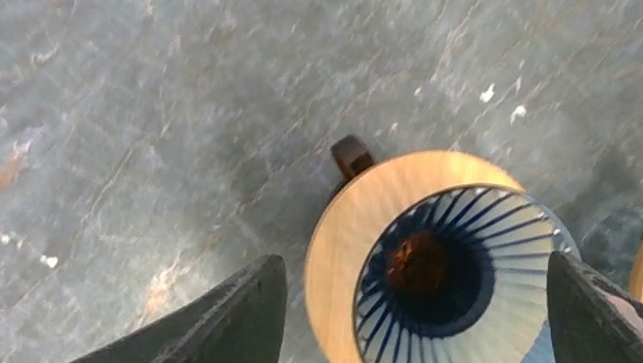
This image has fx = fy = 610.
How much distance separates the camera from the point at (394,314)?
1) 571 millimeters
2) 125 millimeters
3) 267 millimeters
3
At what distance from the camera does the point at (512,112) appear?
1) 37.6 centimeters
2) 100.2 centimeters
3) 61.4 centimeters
1
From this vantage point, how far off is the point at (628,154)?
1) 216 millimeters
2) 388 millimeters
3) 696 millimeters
2
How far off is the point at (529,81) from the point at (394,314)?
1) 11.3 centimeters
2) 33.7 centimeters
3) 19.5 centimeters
3
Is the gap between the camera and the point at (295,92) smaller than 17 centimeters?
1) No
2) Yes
1
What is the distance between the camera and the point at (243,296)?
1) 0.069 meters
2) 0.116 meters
2
